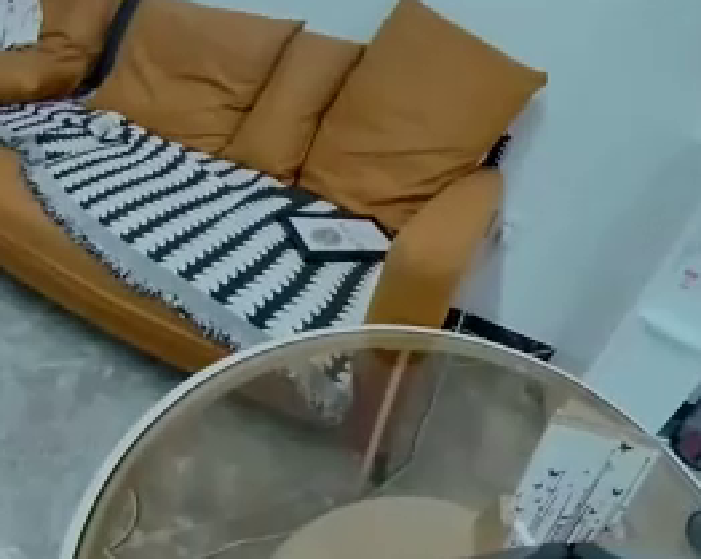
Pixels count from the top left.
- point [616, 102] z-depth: 30.4 inches
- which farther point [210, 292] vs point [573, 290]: point [573, 290]
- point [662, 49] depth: 26.8 inches
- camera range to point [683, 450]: 33.9 inches
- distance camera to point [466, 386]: 19.4 inches
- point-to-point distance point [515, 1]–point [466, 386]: 33.7 inches
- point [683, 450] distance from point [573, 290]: 25.5 inches
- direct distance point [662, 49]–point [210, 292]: 39.9 inches
